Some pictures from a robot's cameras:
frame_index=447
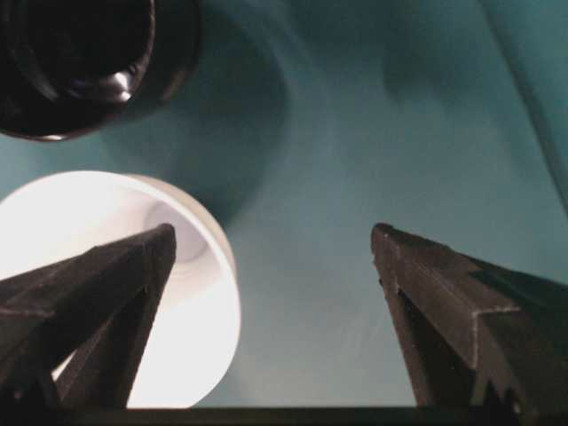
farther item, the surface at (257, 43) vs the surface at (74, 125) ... surface at (257, 43)
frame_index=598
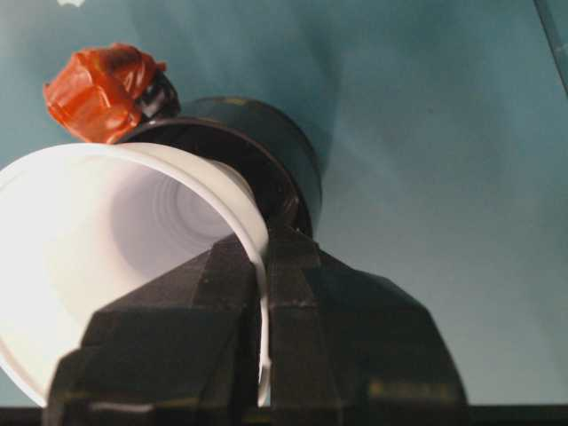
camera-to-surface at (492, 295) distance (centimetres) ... 23.9
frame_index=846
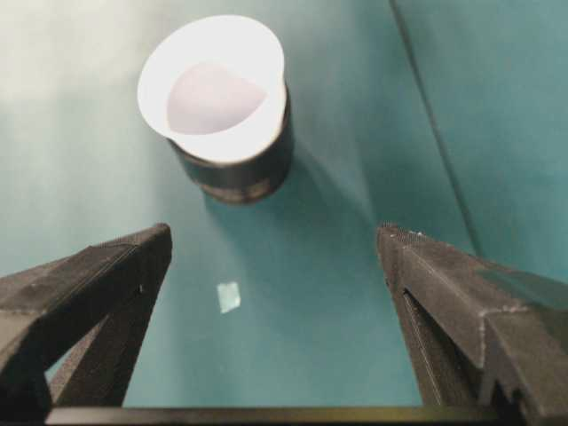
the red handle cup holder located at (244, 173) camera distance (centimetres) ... 31.3
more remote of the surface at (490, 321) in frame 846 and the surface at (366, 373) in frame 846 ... surface at (366, 373) in frame 846
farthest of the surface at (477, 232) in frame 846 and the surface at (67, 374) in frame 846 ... surface at (477, 232) in frame 846
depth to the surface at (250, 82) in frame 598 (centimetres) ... 21.7
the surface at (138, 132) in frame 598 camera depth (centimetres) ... 15.8
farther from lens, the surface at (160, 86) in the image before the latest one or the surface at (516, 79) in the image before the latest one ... surface at (516, 79) in the image before the latest one
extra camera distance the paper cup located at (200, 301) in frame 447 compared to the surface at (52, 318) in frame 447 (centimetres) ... 16.4
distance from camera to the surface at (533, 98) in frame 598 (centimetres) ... 20.8
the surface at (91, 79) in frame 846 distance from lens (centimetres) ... 39.2
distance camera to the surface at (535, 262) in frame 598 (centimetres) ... 23.1
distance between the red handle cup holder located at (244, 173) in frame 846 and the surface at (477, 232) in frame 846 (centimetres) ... 14.7
